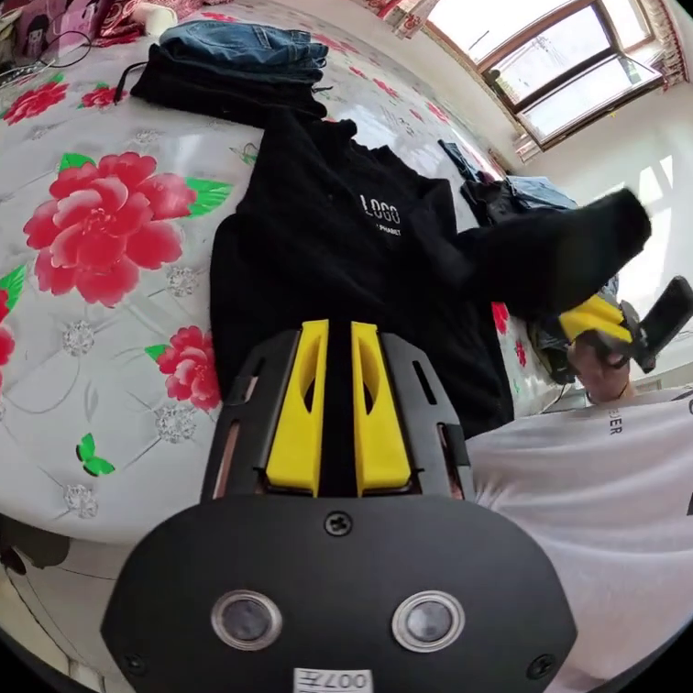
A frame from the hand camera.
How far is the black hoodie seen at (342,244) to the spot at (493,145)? Roughly 2965 millimeters.
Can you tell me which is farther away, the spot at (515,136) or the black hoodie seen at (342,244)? The spot at (515,136).
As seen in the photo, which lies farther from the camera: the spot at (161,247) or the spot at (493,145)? The spot at (493,145).
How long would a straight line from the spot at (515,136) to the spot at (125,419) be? Roughly 3426 millimeters.
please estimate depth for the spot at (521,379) Roughly 740 millimeters.
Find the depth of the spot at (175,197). Roughly 273 millimeters.
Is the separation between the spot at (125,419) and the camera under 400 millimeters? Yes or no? Yes.
